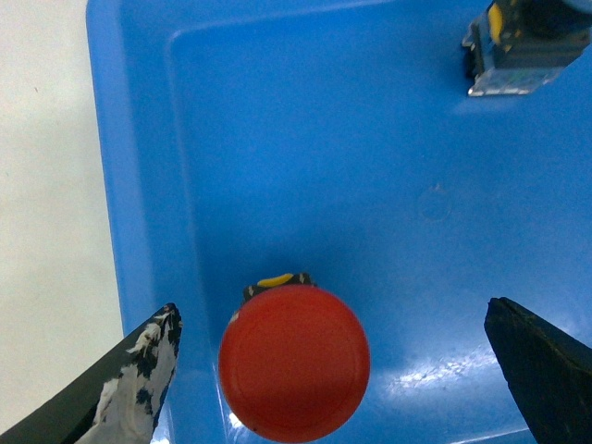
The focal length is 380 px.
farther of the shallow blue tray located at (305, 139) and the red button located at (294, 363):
The shallow blue tray.
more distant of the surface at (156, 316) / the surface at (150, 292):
The surface at (150, 292).
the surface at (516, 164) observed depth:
18.3 cm.
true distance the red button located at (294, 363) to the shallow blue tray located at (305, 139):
11.7 cm.
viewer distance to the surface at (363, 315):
17.1 cm.
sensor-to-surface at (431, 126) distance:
18.4 cm.
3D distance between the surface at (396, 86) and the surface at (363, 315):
11.4 cm.
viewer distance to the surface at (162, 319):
8.7 cm.
